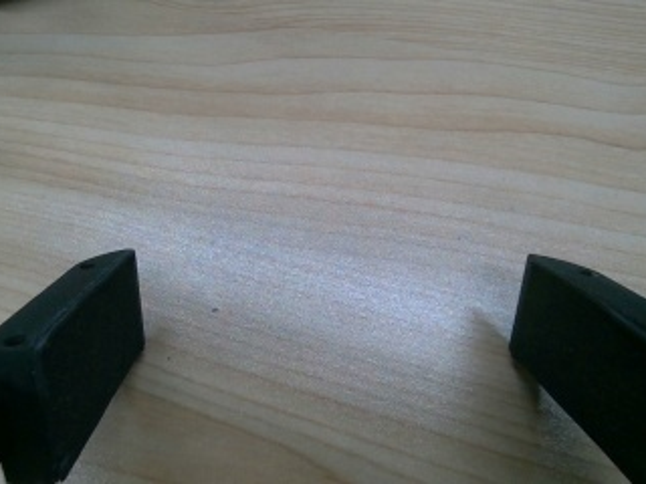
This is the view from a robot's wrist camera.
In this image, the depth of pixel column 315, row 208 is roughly 12.7 cm.
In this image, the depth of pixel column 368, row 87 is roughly 15.4 cm.
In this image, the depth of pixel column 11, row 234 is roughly 11.6 cm.
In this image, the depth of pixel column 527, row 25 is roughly 17.6 cm.
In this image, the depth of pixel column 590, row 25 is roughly 17.8 cm.
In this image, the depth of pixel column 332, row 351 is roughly 10.7 cm.
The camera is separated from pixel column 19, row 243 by 11.5 cm.
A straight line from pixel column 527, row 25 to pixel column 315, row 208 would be 12.1 cm long.
